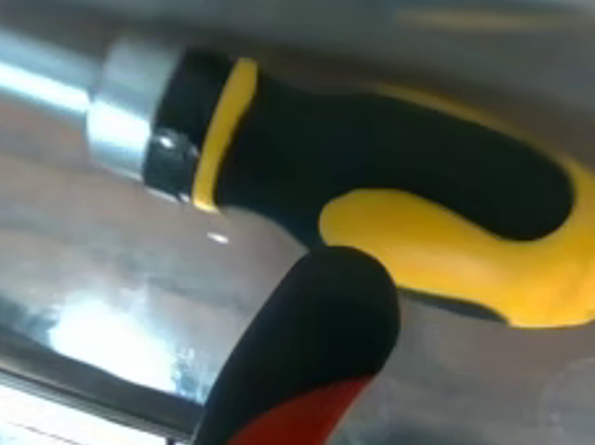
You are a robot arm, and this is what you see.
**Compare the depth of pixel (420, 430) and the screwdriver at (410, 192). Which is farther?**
Pixel (420, 430) is deeper.

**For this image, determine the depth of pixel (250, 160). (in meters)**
0.135 meters.

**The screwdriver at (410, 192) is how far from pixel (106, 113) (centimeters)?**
Straight line: 5.2 centimeters.

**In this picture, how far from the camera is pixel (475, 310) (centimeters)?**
The camera is 13.7 centimeters from pixel (475, 310).

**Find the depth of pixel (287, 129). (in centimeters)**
Looks like 13.5 centimeters.

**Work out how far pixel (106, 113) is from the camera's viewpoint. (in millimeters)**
The depth is 141 millimeters.

